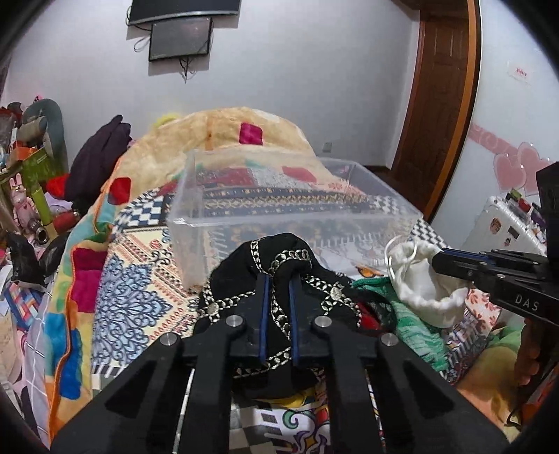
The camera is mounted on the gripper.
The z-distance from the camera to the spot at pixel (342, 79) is 143.4 centimeters.
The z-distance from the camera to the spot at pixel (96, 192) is 53.1 centimeters.
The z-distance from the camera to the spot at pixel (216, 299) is 11.5 centimeters.
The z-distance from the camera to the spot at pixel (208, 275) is 18.0 centimeters.
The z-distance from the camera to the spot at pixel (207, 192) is 31.1 centimeters.
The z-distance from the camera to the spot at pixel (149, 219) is 25.0 centimeters.
